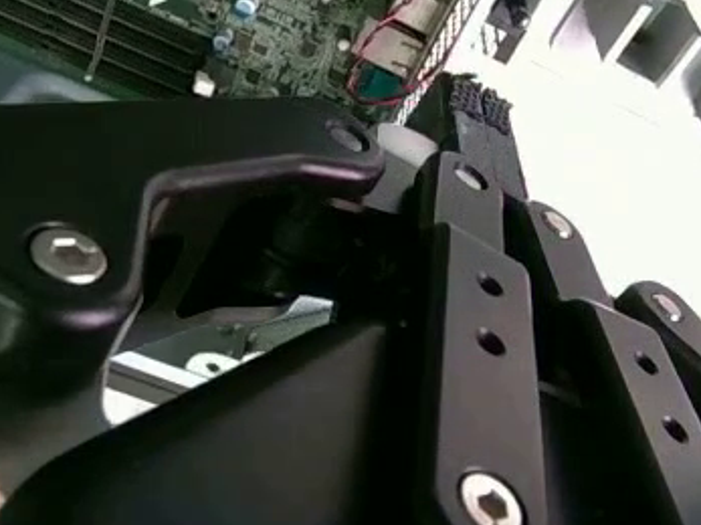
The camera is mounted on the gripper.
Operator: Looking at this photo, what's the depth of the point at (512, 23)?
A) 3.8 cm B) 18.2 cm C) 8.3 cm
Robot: B) 18.2 cm
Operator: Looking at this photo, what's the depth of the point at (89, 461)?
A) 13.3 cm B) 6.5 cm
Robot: B) 6.5 cm
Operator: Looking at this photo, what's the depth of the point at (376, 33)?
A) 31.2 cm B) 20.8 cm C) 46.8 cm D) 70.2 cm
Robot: A) 31.2 cm
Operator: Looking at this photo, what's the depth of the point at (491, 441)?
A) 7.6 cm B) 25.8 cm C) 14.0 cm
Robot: A) 7.6 cm
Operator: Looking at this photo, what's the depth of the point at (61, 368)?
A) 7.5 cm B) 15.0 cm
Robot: A) 7.5 cm
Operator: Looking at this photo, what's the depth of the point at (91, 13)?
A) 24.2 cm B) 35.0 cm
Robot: B) 35.0 cm
